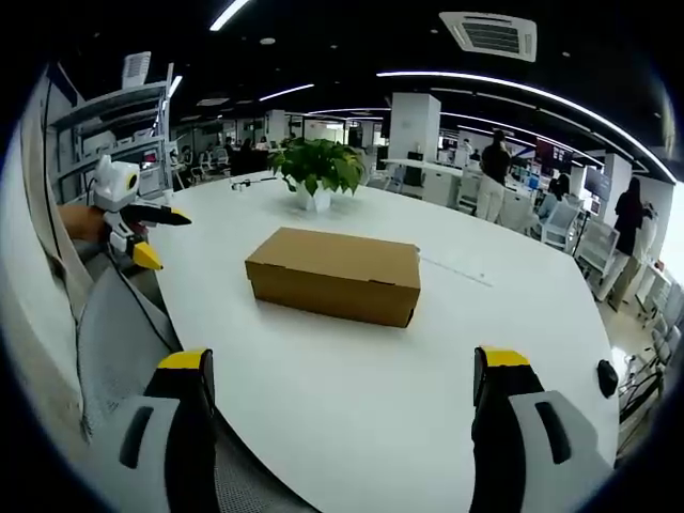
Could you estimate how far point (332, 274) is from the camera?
approximately 34.7 centimetres
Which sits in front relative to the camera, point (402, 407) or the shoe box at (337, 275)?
point (402, 407)
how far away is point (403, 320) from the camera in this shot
approximately 36.0 centimetres
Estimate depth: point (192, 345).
approximately 29.3 centimetres
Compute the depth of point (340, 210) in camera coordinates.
approximately 91.7 centimetres
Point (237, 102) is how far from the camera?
approximately 495.2 centimetres
